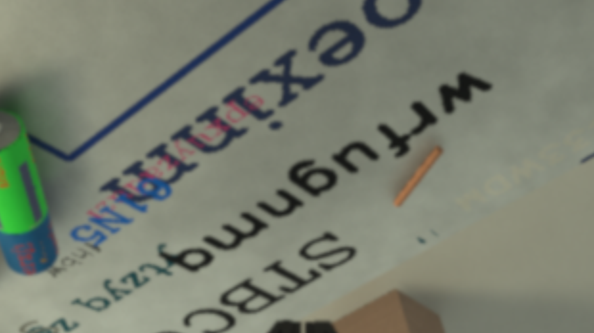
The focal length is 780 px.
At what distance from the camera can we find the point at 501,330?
2.233m

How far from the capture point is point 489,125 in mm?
289

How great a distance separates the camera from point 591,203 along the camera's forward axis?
179.8cm

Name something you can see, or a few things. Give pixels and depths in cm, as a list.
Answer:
- battery (10, 190): 24.3 cm

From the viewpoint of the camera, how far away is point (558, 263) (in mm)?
1988
